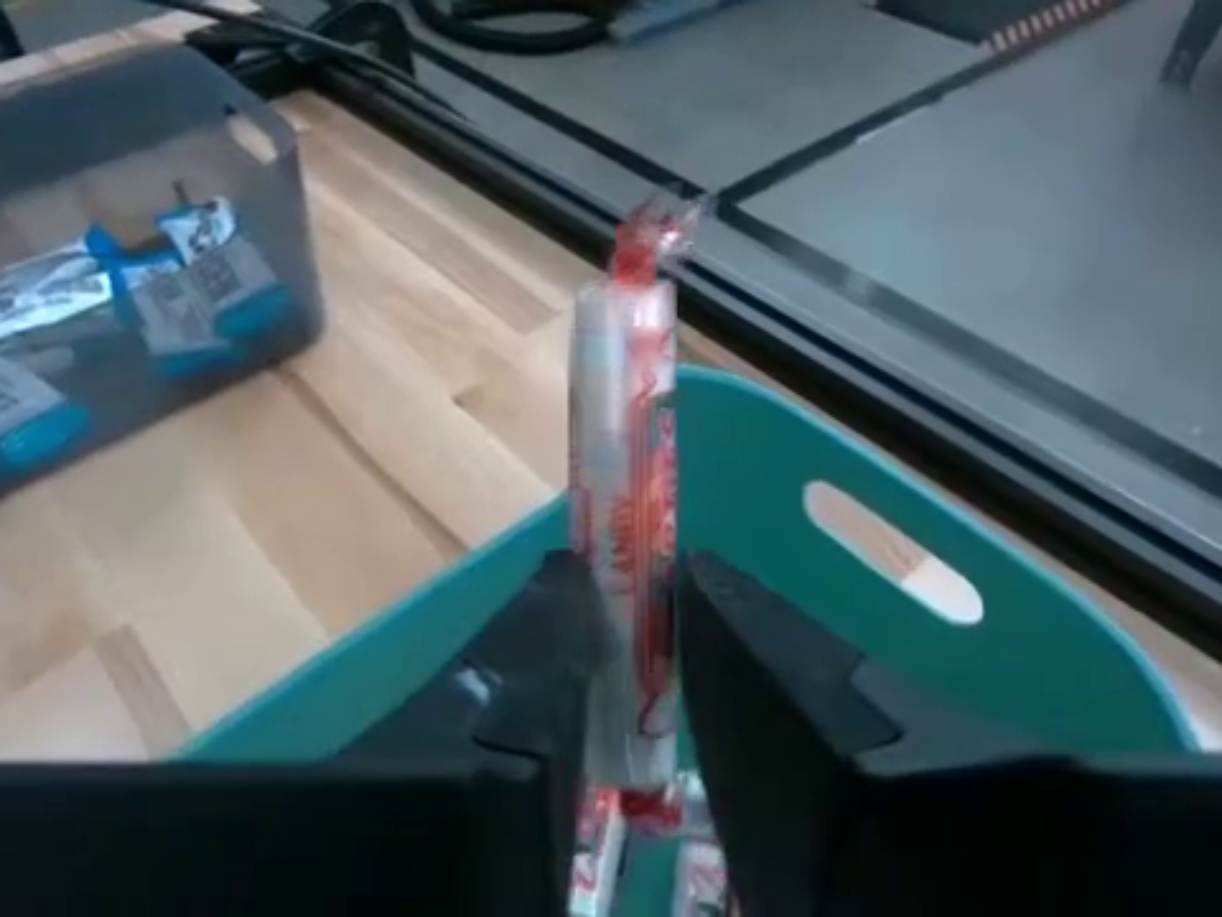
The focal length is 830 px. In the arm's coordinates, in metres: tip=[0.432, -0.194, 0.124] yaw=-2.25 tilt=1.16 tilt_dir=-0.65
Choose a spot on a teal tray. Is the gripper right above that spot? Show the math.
Teal tray: at (1037, 666)
Spot straight below the gripper: (652, 592)
Error right in the picture: about 0.079 m
Error up in the picture: about 0.024 m, after correcting for the viewing angle (in raw pixels, the point is below the landing spot)
Picture right, in the arm's axes = (cos(yaw), sin(yaw)) = (cos(-2.25), sin(-2.25)) = (-0.628, -0.778)
Picture up, in the arm's axes = (-sin(yaw), cos(yaw)) = (0.778, -0.628)
Move = error right * picture right + error up * picture up = 0.079 * (-0.628, -0.778) + 0.024 * (0.778, -0.628) = (-0.031, -0.077) m
Target = tip + move = (0.432, -0.194) + (-0.031, -0.077) = (0.401, -0.271) m
Distance to move = sqrt((-0.031)^2 + (-0.077)^2) = 0.083 m
Lined up (within 0.02 m)? 0.083 >= 0.02, so no
